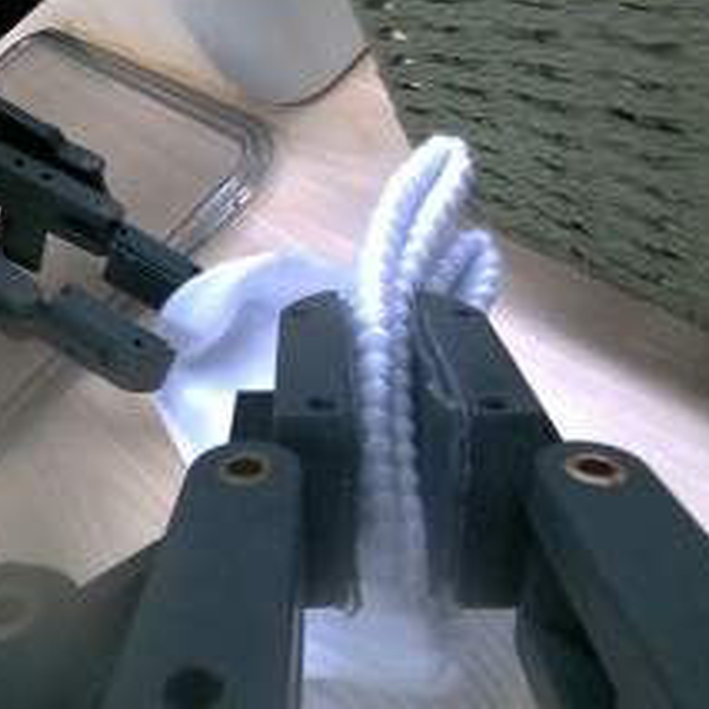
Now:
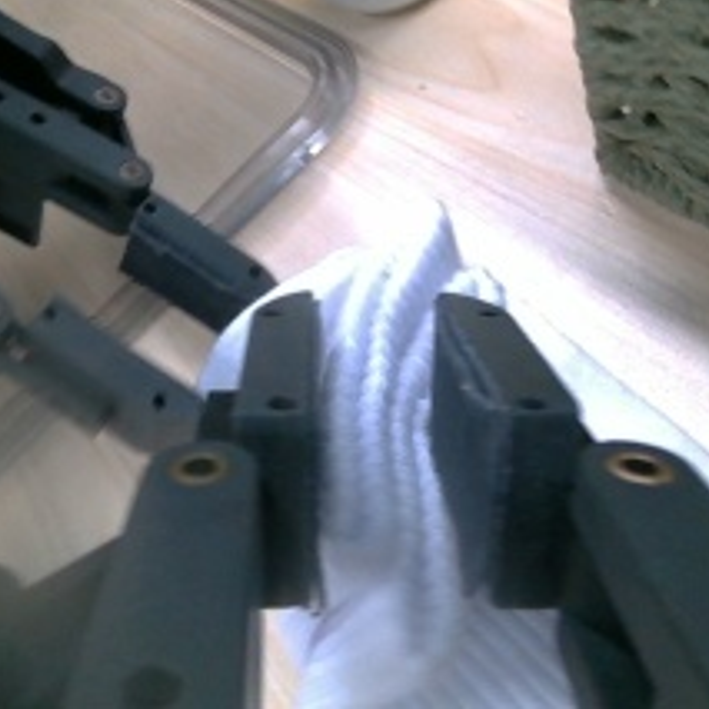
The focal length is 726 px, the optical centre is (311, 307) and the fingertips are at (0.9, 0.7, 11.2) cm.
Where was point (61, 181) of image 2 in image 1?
[61, 218]
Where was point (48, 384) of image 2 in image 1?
[64, 337]
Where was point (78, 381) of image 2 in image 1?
[84, 331]
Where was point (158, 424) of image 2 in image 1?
[136, 360]
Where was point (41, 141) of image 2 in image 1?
[49, 191]
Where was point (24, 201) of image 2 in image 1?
[33, 235]
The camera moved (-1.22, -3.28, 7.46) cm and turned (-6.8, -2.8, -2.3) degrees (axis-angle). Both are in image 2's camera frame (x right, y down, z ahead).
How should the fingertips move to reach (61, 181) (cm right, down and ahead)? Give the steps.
Match in image 1: (61, 218)
Lens distortion: small
Corrected for the turn = (61, 218) rotated by (6.8, 2.8, 2.3) degrees = (100, 121)
Shift in y = 121 - 181 = -60 px
Pixels from centre = 121 - 307 = -186 px
Depth = (focal length * move down - pixels from centre * move ahead) / shift = (726 * (-3.28) - (-186) * 7.46) / (-60) = (-2381.28 - (-1387.56)) / (-60) = -993.72 / (-60) = 16.6 cm
Right of the camera = (x - centre x) * depth / focal length = (61 - 311) * 16.6 / 726 = -5.7 cm
Down from the camera = (y - centre y) * depth / focal length = (181 - 307) * 16.6 / 726 = -2.9 cm
Offset = (right, down, depth) - fingertips = (-5.7, -2.9, 16.6) - (0.9, 0.7, 11.2) = (-6.6, -3.6, 5.4) cm
Between the fingers? no
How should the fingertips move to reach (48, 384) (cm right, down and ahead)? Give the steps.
Match in image 1: (64, 337)
Lens distortion: small
Corrected for the turn = (64, 337) rotated by (6.8, 2.8, 2.3) degrees = (103, 242)
Shift in y = 242 - 384 = -142 px
Pixels from centre = 242 - 307 = -65 px
Depth = (focal length * move down - pixels from centre * move ahead) / shift = (726 * (-3.28) - (-65) * 7.46) / (-142) = (-2381.28 - (-484.9)) / (-142) = -1896.38 / (-142) = 13.4 cm
Right of the camera = (x - centre x) * depth / focal length = (48 - 311) * 13.4 / 726 = -4.9 cm
Down from the camera = (y - centre y) * depth / focal length = (384 - 307) * 13.4 / 726 = 1.4 cm
Offset = (right, down, depth) - fingertips = (-4.9, 1.4, 13.4) - (0.9, 0.7, 11.2) = (-5.8, 0.7, 2.2) cm
Between the fingers? no
